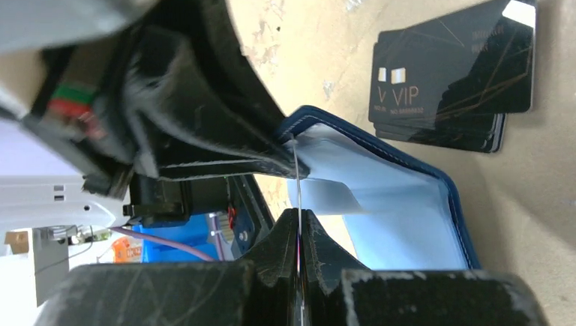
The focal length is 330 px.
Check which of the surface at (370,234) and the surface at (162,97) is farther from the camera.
the surface at (370,234)
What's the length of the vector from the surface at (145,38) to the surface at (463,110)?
149 mm
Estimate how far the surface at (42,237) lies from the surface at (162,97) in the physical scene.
1349 mm
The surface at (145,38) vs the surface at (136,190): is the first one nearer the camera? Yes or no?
yes
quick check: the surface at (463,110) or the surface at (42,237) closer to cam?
the surface at (463,110)
